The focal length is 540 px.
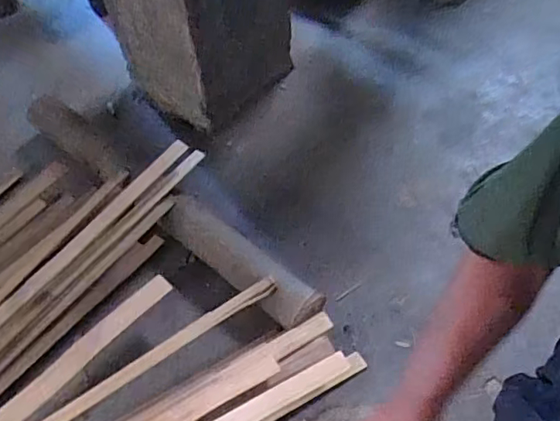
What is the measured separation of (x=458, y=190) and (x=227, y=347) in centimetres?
39.0

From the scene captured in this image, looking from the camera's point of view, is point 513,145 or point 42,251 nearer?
point 42,251

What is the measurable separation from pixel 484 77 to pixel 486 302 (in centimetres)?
53.7

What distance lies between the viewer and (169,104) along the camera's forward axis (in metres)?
0.890

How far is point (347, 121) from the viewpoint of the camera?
2.768 ft

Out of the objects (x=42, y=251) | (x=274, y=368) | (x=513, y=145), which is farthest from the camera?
(x=513, y=145)

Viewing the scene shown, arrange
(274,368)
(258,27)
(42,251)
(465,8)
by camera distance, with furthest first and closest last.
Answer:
1. (465,8)
2. (258,27)
3. (42,251)
4. (274,368)

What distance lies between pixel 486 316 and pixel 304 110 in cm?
49.7

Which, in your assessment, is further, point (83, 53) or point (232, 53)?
point (83, 53)

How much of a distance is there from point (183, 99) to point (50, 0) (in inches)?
19.70

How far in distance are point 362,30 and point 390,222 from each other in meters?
0.371

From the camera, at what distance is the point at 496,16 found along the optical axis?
972 mm

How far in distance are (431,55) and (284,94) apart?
10.28 inches

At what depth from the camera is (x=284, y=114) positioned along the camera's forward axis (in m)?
0.864

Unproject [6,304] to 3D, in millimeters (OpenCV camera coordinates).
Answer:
(-317, 109, 621)

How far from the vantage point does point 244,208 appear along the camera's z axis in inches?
29.61

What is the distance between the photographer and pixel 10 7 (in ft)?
3.803

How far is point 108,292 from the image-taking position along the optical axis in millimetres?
683

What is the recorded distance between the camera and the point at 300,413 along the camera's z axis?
59.4cm

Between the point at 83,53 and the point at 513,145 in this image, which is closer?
the point at 513,145

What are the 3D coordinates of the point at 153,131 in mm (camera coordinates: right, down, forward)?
(-203, -126, 861)

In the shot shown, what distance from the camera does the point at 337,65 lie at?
0.899 m

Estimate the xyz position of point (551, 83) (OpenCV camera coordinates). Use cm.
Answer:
(43.9, -20.5, 86.3)
